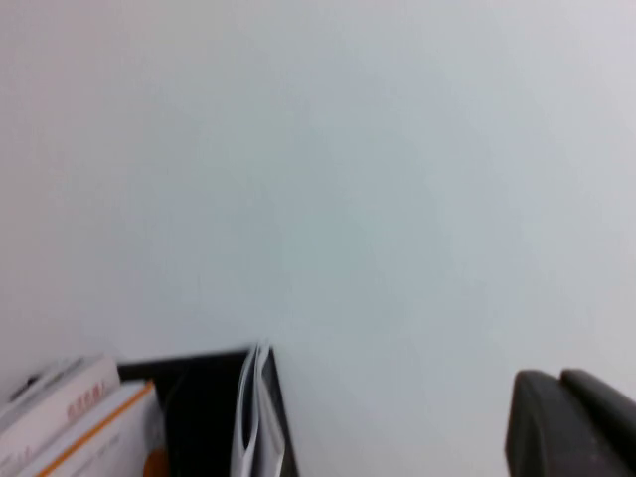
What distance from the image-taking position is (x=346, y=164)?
529 millimetres

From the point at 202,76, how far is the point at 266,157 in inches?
3.49

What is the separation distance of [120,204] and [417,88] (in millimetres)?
285

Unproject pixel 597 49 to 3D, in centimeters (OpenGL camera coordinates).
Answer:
(23.4, 16.1, -49.3)

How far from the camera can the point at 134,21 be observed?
51.9cm

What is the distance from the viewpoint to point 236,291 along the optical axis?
1.855ft

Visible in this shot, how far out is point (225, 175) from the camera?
21.25 inches

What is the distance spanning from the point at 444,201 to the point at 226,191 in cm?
19.6

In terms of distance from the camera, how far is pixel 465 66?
50.4cm

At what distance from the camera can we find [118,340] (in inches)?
23.13

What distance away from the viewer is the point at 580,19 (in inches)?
19.27

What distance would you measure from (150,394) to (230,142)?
0.776 feet

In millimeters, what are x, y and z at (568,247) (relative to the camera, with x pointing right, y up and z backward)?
(228, -2, -532)

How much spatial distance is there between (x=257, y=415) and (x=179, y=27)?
332 millimetres

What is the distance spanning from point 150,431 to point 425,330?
0.867 ft

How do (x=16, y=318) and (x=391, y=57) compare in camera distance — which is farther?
(x=16, y=318)

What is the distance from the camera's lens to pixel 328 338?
570mm

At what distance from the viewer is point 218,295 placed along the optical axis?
0.568 m

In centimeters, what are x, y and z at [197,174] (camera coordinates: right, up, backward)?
(-10.2, 6.5, -54.2)
